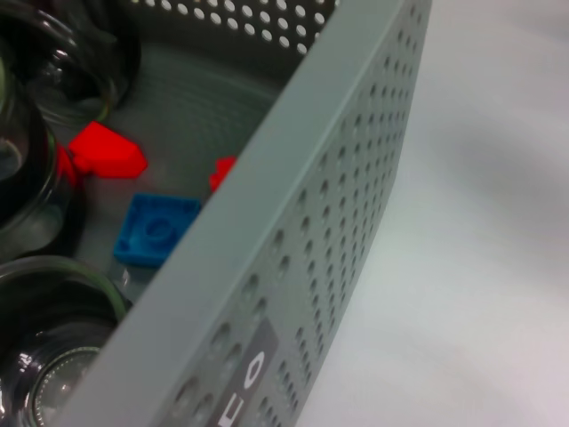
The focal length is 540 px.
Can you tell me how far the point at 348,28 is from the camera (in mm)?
90

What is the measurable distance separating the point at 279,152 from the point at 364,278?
0.164m

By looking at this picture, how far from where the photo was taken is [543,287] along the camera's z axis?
0.741 feet

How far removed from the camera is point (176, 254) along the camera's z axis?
7.0cm

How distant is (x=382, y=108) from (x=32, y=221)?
14.4 cm

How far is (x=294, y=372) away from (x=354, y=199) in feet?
0.176

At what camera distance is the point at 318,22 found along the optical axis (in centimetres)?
24.4

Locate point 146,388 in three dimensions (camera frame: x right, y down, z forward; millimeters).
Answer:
(-15, 19, 62)

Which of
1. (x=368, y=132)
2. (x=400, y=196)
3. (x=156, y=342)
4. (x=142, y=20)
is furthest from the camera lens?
(x=142, y=20)

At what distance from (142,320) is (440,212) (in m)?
0.204

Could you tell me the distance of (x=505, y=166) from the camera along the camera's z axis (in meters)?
0.259

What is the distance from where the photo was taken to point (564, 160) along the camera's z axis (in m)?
0.258

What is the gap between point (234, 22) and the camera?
0.271 metres

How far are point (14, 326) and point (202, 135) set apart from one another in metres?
0.128

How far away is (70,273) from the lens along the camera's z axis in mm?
198

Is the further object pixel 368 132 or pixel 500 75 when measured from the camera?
pixel 500 75

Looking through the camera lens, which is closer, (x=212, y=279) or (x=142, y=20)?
(x=212, y=279)

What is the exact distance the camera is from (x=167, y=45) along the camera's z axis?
0.307 metres

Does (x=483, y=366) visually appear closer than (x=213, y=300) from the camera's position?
No

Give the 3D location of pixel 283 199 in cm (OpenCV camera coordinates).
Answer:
(0.1, -0.2, 7.4)

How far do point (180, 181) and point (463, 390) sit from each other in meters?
0.157

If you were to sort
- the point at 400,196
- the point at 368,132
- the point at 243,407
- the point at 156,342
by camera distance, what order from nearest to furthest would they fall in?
1. the point at 156,342
2. the point at 243,407
3. the point at 368,132
4. the point at 400,196

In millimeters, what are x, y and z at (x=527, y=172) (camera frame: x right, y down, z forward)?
(116, -21, 256)
